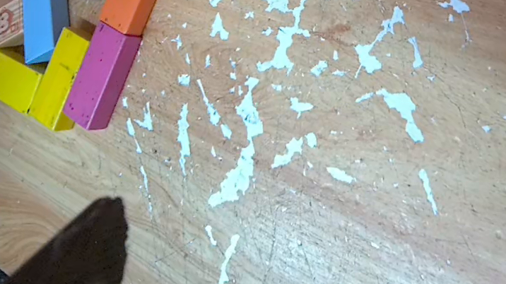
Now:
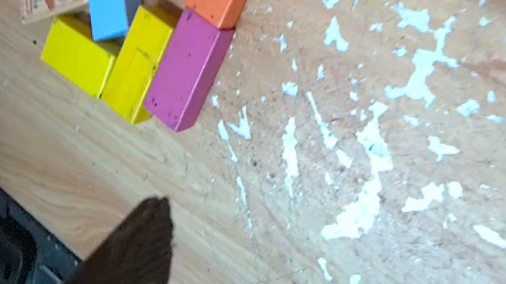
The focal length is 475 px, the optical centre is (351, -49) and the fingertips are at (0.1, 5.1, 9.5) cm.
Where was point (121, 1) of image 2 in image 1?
[49, 26]
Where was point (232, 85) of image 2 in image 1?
[138, 85]
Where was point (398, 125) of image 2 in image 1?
[267, 93]
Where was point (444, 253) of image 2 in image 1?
[304, 199]
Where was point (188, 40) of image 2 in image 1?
[100, 48]
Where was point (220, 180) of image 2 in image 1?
[126, 172]
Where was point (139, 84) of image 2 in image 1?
[60, 94]
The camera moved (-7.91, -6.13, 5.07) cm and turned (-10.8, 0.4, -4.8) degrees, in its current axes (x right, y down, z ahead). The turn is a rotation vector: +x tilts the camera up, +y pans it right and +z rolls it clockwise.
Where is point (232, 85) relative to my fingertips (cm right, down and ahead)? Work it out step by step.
Match in image 1: (138, 85)
Lens distortion: small
Without the rotation = (138, 85) rotated by (10.8, -0.4, 4.8) degrees = (134, -25)
Shift in y = -25 − 85 = -110 px
Pixels from centre = -25 − (-49) = 24 px
Depth = (focal length × move down − pixels from centre × move ahead) / shift = (475 × (-6.13) − 24 × 5.07) / (-110) = (-2911.75 − 121.68) / (-110) = -3033.43 / (-110) = 27.6 cm
Right of the camera ≈ -6.9 cm
Down from the camera ≈ 7.2 cm
Offset = (right, down, depth) − fingertips = (-6.9, 7.2, 27.6) − (0.1, 5.1, 9.5) = (-7.0, 2.1, 18.1) cm
Between the fingers? no
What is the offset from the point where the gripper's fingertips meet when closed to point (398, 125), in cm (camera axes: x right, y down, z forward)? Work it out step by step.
Match in image 1: (267, 93)
Lens distortion: small
Without the rotation = (267, 93) rotated by (10.8, -0.4, 4.8) degrees = (259, -7)
Shift in x = 259 − 398 = -139 px
Pixels from centre = 259 − 351 = -92 px
Depth = (focal length × move right − pixels from centre × move ahead) / shift = (475 × (-7.91) − (-92) × 5.07) / (-139) = (-3757.25 − (-466.44)) / (-139) = -3290.81 / (-139) = 23.7 cm
Right of the camera ≈ 2.3 cm
Down from the camera ≈ 8.1 cm
Offset = (right, down, depth) − fingertips = (2.3, 8.1, 23.7) − (0.1, 5.1, 9.5) = (2.2, 3.0, 14.2) cm
Between the fingers? no
